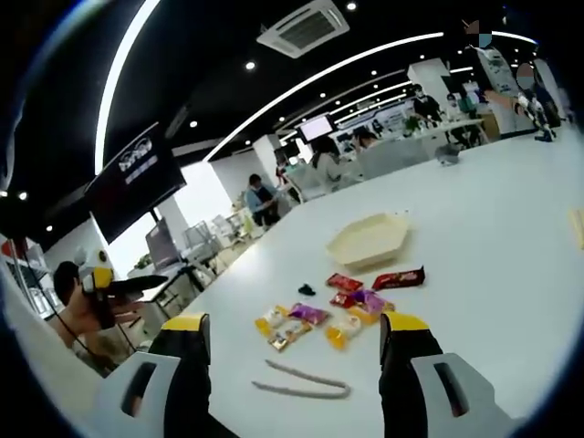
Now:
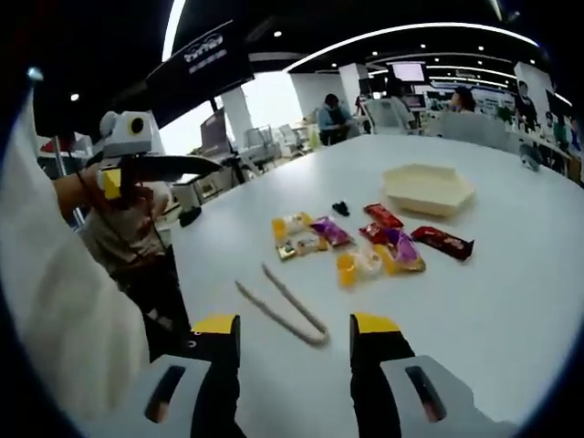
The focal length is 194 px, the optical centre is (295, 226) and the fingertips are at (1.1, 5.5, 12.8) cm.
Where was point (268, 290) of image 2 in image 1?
[283, 377]
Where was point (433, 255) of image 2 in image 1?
[396, 294]
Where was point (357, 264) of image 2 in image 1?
[342, 330]
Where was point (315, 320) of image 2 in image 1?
[331, 381]
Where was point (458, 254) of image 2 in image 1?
[415, 282]
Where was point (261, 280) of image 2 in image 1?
[273, 373]
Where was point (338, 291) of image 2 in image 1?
[336, 355]
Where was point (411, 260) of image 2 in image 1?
[381, 307]
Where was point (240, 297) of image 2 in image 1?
[261, 392]
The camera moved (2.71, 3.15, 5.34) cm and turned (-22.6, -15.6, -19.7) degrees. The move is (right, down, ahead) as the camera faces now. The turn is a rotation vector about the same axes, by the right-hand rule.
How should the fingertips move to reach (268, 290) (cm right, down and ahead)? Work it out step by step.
In image 1: (283, 377)
Lens distortion: too large to triangulate
Depth ≈ 23.6 cm
Right of the camera ≈ -3.4 cm
Down from the camera ≈ 8.2 cm
Offset = (right, down, depth) - fingertips = (-3.4, 8.2, 23.6) - (1.1, 5.5, 12.8) = (-4.5, 2.7, 10.8) cm
Is that point where the fingertips would close? no
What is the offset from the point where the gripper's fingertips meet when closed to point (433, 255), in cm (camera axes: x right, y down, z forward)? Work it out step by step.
In image 1: (396, 294)
Lens distortion: too large to triangulate
Depth ≈ 20.0 cm
Right of the camera ≈ 17.7 cm
Down from the camera ≈ 3.8 cm
Offset = (right, down, depth) - fingertips = (17.7, 3.8, 20.0) - (1.1, 5.5, 12.8) = (16.6, -1.7, 7.2) cm
Is that point where the fingertips would close? no
